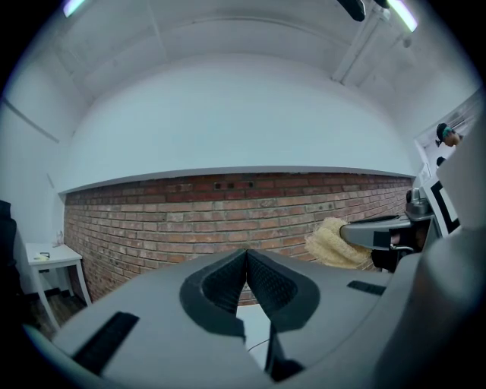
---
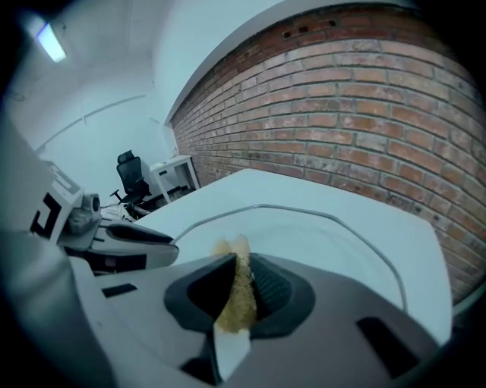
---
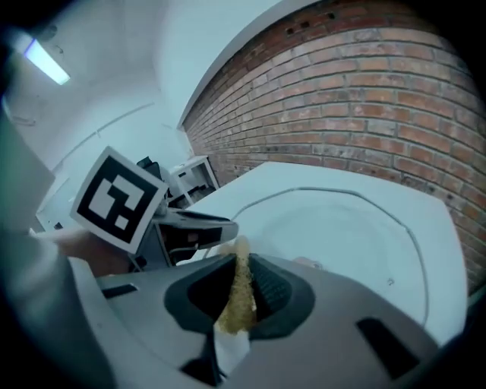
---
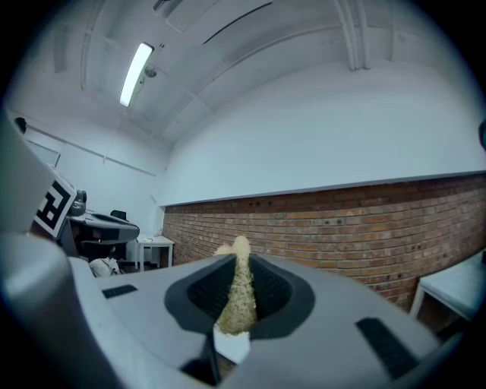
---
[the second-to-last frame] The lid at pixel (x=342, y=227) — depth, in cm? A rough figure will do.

19

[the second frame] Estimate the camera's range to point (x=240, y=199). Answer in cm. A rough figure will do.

35

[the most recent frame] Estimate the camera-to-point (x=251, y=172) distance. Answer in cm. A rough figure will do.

99

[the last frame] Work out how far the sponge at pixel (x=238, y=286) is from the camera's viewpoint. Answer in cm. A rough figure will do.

10

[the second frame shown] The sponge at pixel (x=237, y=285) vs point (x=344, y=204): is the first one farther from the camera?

nope

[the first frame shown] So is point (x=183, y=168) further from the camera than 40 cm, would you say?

yep

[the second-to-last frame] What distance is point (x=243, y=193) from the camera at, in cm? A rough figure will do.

40

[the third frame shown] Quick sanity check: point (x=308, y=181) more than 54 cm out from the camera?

nope

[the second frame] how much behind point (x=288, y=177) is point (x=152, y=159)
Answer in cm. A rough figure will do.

138

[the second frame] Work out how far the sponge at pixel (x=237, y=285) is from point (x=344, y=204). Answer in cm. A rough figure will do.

33

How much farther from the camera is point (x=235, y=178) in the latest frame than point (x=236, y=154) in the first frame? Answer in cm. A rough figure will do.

54

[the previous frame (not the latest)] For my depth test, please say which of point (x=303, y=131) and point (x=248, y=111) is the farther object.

point (x=248, y=111)

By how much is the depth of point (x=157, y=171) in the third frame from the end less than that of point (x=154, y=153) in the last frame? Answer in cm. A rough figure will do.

107

